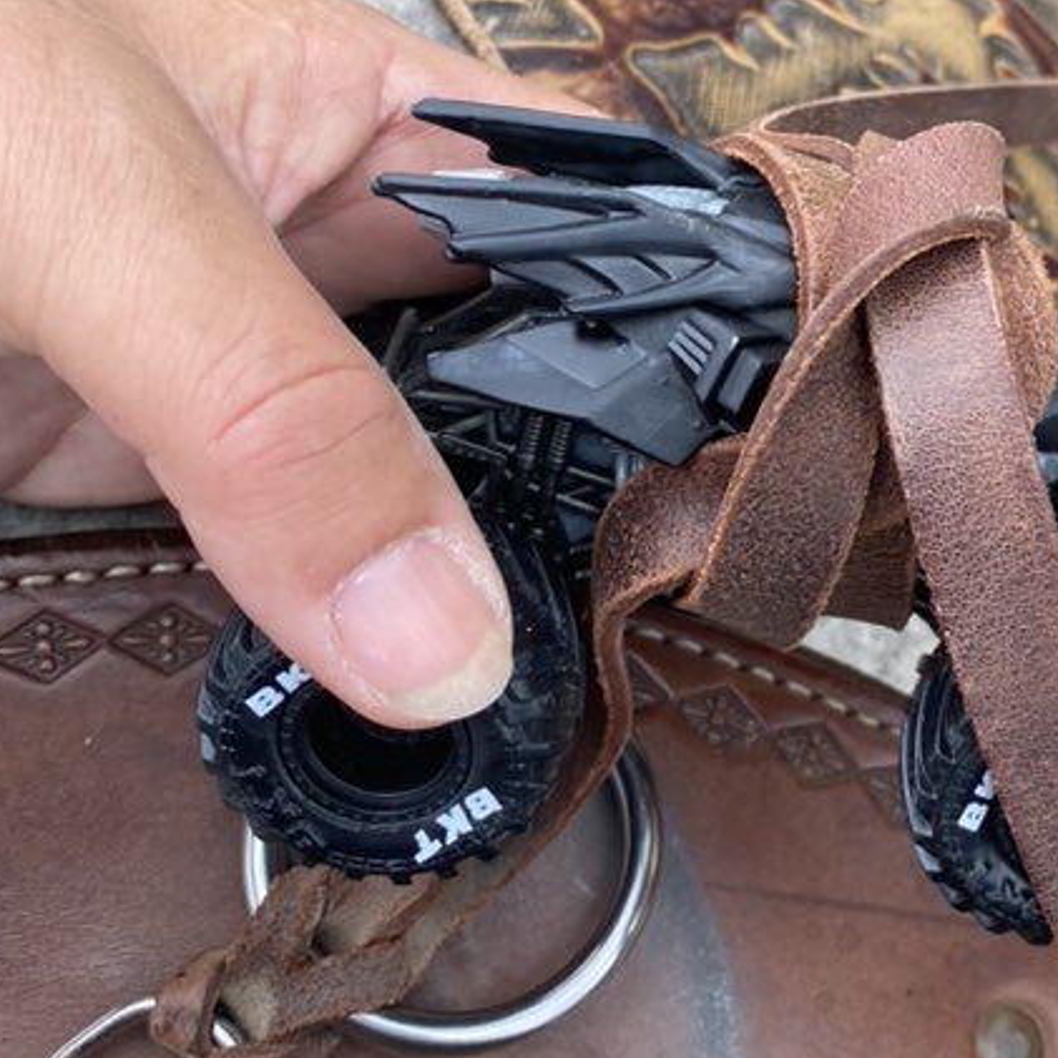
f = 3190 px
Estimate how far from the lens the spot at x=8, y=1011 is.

32.6 centimeters, roughly.

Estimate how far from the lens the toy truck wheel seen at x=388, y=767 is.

32.1 centimeters, roughly.

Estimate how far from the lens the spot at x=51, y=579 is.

34.6 centimeters, roughly.

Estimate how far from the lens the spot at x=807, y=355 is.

29.7 centimeters, roughly.

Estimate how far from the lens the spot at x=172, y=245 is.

30.7 centimeters, roughly.

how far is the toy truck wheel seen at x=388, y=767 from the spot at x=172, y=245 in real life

Approximately 5.7 centimeters.

